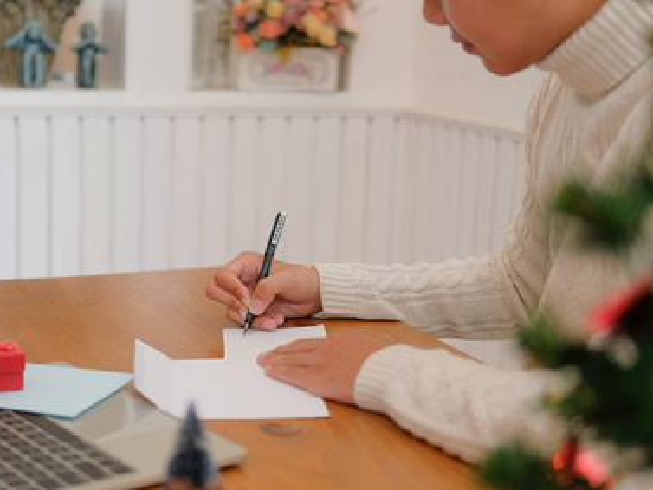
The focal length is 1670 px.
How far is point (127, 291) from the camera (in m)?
1.918
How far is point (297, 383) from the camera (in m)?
1.625
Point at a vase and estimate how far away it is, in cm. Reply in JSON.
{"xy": [288, 70], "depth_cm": 344.5}
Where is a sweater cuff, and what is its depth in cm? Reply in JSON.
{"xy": [378, 376], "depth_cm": 157.6}
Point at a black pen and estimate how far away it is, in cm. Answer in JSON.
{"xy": [267, 258], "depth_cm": 188.1}
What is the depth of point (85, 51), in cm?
332.2
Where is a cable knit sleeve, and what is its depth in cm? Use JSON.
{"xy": [458, 283], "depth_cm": 194.8}
